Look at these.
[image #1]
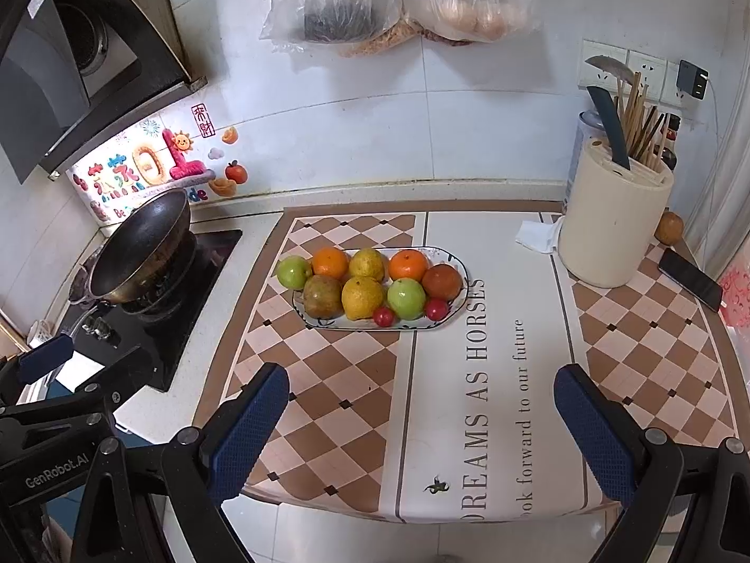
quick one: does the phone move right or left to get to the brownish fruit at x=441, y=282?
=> Left
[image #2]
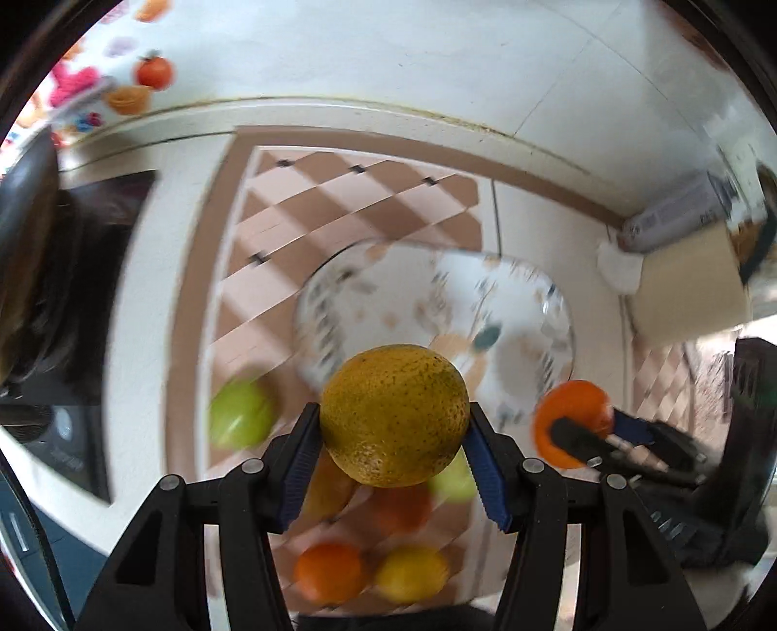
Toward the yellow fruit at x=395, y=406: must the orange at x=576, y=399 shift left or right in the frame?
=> Left
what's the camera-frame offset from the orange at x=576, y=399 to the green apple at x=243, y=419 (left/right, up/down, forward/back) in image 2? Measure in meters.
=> Left by 0.222 m, down by 0.023 m, forward by 0.038 m
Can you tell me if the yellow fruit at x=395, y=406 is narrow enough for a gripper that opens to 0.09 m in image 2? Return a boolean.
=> True
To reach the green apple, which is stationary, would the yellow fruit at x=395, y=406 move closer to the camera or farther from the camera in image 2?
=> Farther
